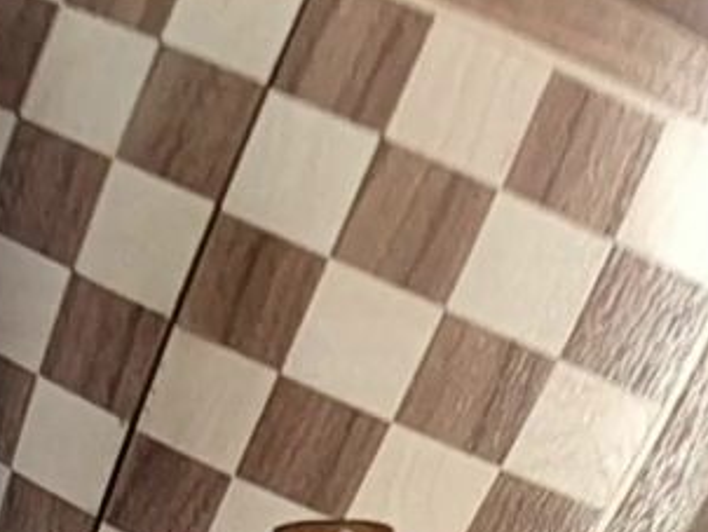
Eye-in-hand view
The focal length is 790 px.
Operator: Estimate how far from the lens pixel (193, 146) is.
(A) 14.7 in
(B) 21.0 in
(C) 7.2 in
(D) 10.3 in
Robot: (C) 7.2 in
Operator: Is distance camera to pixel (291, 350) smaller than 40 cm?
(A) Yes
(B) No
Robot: (A) Yes
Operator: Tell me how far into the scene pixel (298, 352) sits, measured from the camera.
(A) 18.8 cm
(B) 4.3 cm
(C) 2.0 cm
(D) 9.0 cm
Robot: (A) 18.8 cm
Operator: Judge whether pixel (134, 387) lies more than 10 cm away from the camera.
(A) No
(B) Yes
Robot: (B) Yes
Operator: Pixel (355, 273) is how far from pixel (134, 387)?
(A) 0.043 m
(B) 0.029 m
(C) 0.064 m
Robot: (C) 0.064 m
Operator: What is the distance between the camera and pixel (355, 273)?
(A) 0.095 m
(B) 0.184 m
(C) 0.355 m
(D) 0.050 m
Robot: (B) 0.184 m
